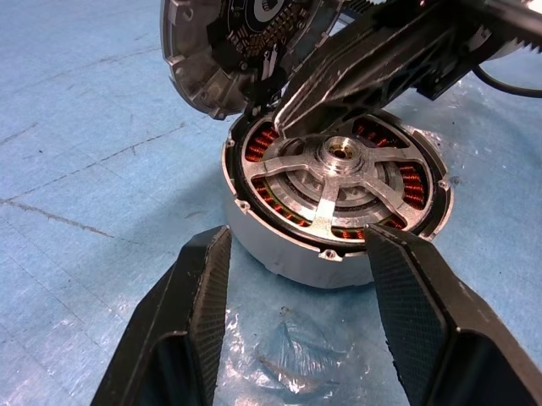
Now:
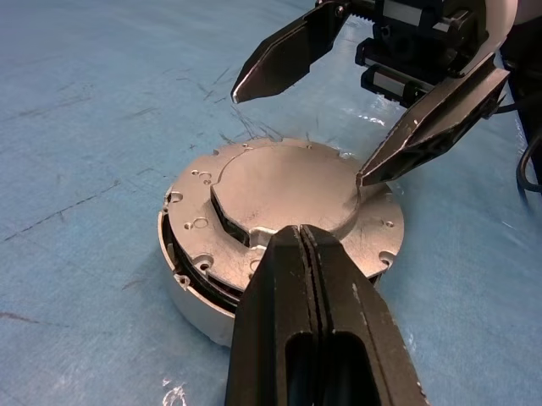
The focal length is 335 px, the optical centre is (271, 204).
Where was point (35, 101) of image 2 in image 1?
[113, 50]
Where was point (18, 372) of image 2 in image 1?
[96, 275]
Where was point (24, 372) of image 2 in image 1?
[102, 276]
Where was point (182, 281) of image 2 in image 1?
[242, 206]
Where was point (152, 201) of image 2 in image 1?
[214, 143]
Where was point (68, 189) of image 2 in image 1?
[140, 127]
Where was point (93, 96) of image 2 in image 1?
hidden
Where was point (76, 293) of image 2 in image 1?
[145, 216]
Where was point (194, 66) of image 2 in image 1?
hidden
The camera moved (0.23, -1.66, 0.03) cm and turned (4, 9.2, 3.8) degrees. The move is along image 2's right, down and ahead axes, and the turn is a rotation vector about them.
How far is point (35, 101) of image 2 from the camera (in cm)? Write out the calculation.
In image 1: (113, 50)
Lens distortion: small
Without the rotation = (113, 50) rotated by (-4, -9.2, -3.8) degrees = (37, 77)
Parallax in y = 77 - 101 = -24 px
Pixels from centre = 77 - 204 = -127 px
Depth = (focal length * move down - pixels from centre * move ahead) / parallax = (335 * (-1.66) - (-127) * 0.03) / (-24) = (-556.1 - (-3.81)) / (-24) = -552.29 / (-24) = 23.0 cm
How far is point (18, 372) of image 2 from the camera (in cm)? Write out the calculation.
In image 1: (96, 275)
Lens distortion: small
Without the rotation = (96, 275) rotated by (-4, -9.2, -3.8) degrees = (23, 324)
Parallax in y = 324 - 372 = -48 px
Pixels from centre = 324 - 204 = 120 px
Depth = (focal length * move down - pixels from centre * move ahead) / parallax = (335 * (-1.66) - 120 * 0.03) / (-48) = (-556.1 - 3.6) / (-48) = -559.7 / (-48) = 11.7 cm
